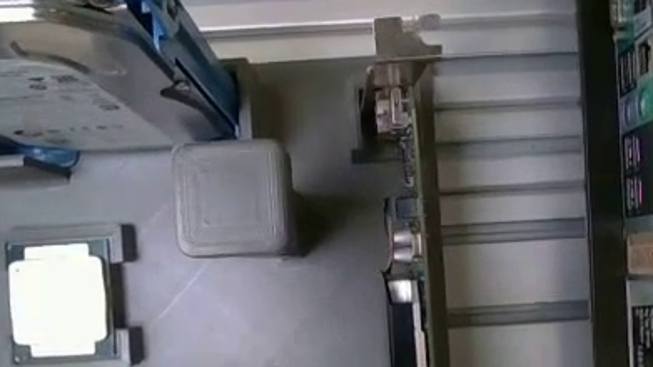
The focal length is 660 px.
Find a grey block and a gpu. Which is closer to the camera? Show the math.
Grey block: pixel (232, 196), depth ≈ 16.6 cm
Gpu: pixel (410, 331), depth ≈ 23.1 cm
Compare the depths: 16.6 < 23.1
Closer to the camera: grey block
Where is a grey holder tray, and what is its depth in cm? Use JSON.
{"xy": [209, 347], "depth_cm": 30.4}
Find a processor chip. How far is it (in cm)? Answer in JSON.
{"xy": [59, 296], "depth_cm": 28.8}
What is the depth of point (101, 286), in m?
0.289
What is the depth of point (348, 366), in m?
0.306
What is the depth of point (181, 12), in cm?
19.0
